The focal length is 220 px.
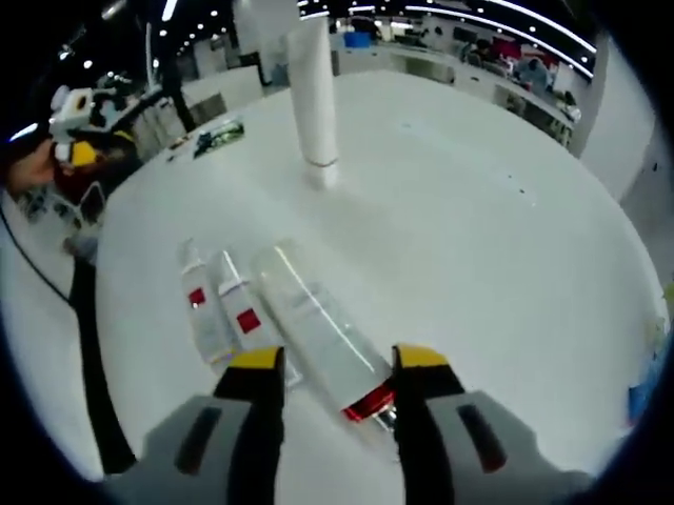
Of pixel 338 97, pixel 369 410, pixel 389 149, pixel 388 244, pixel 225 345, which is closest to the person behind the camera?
pixel 369 410

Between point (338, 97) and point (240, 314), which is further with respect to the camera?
point (338, 97)

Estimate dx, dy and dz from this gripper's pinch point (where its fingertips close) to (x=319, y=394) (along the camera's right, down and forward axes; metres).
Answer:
(-0.025, 0.044, 0.001)

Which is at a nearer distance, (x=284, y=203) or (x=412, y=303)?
(x=412, y=303)

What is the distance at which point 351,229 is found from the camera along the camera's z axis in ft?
0.686

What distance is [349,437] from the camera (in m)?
0.109

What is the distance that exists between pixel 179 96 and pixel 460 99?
1.006 meters

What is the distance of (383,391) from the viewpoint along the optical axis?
0.099m

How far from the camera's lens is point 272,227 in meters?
0.217

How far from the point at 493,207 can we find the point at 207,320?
315 mm

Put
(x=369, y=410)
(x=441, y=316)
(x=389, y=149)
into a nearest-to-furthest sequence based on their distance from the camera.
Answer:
(x=369, y=410), (x=441, y=316), (x=389, y=149)

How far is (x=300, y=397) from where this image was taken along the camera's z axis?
12.8 centimetres

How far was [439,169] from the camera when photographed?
261mm

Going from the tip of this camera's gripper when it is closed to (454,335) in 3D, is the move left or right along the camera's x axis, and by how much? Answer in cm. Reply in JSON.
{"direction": "right", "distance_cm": 7.9}

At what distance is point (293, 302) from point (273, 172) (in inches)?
8.22

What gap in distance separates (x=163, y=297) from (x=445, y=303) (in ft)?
0.895

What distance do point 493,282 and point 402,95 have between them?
0.548 metres

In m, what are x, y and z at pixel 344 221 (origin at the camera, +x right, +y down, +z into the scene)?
(0.006, -0.028, 0.216)

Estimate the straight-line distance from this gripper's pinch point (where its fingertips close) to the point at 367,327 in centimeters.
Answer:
3.0

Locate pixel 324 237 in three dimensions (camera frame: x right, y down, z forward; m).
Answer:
(-0.013, -0.012, 0.206)

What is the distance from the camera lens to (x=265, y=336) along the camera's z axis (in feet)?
0.415

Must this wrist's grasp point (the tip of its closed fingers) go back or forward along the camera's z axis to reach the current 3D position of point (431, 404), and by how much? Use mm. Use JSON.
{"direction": "back", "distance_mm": 72}

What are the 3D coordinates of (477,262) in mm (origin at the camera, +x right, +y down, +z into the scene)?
(132, 12, 180)

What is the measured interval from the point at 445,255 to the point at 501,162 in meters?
0.256

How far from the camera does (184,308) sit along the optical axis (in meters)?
0.168

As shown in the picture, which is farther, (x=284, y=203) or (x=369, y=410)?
(x=284, y=203)

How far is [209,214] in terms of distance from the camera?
239 millimetres
